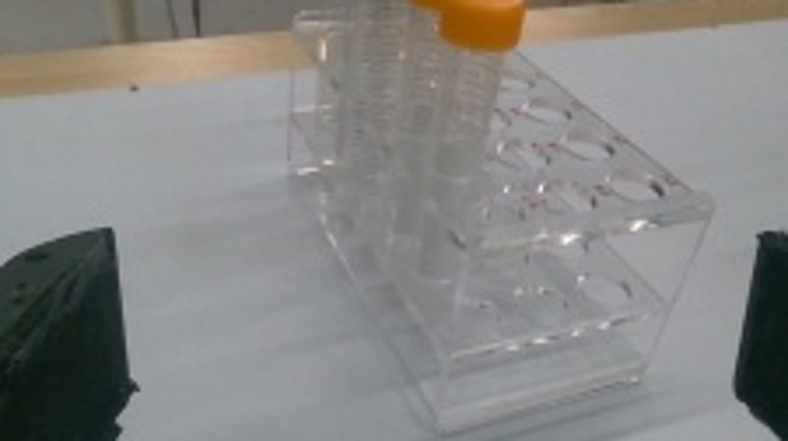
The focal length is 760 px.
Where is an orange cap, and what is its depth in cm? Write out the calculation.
Position in the image: (485, 5)
Edges: (443, 17), (523, 17)
Apparent size = 523 - 443 = 80 px
Actual size: about 2.0 cm
Distance from the camera = focal length * actual size / apparent size = 760 * 2.0 / 80 = 19.0 cm
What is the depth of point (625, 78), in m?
0.45
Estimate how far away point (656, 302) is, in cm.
23.2
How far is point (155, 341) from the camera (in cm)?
25.7
